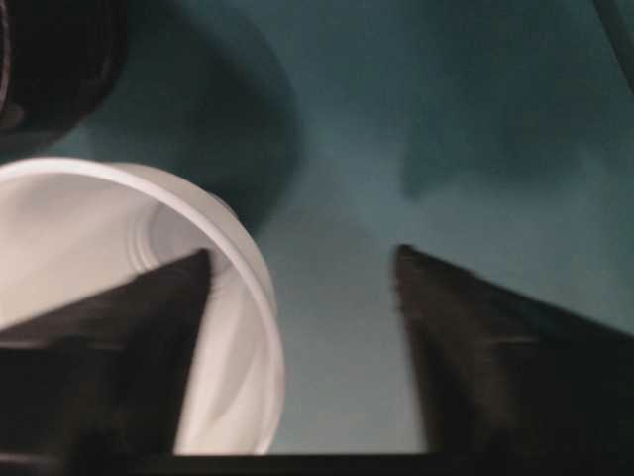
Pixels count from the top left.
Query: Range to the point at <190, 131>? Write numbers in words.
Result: eighteen centimetres
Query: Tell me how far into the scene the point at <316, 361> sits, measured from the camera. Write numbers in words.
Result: twenty-one centimetres
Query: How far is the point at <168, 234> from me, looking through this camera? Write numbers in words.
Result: nineteen centimetres
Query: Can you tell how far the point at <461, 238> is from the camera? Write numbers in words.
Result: nineteen centimetres
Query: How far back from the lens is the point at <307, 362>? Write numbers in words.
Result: twenty-one centimetres
